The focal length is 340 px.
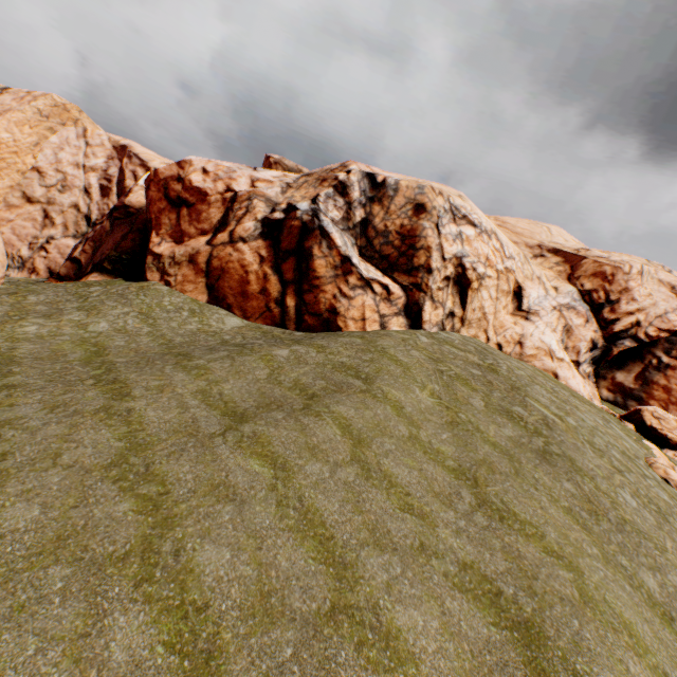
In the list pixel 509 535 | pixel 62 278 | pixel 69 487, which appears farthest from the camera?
pixel 62 278

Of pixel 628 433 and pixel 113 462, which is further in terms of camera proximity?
pixel 628 433

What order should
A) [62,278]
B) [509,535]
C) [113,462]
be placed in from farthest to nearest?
[62,278] → [509,535] → [113,462]

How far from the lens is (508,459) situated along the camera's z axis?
44.7 ft

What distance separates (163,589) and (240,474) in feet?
10.7

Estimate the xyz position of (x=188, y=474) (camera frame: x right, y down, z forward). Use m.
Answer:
(-4.02, 3.65, 9.09)

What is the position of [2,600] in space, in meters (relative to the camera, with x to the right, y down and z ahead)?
(-5.61, 4.37, 5.66)

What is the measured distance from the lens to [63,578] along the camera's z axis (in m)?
6.16

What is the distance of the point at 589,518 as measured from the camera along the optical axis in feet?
40.1

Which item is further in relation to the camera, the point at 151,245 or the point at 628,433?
the point at 151,245

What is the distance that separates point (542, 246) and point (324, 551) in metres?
43.4

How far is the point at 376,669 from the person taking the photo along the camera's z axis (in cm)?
599

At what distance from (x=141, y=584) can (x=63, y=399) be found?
26.9 ft

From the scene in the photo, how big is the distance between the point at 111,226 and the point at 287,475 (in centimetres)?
3521

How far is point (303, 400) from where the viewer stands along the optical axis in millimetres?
13727

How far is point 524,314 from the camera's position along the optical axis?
106ft

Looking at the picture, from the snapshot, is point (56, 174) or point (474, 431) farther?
point (56, 174)

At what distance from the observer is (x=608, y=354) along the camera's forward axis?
113ft

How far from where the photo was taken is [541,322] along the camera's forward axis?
3186 centimetres

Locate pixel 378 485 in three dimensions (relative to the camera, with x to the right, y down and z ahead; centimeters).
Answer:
(121, 449, 1037)

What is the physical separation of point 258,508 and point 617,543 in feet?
40.6

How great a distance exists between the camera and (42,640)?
5.25 metres

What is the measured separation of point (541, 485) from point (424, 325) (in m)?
13.4
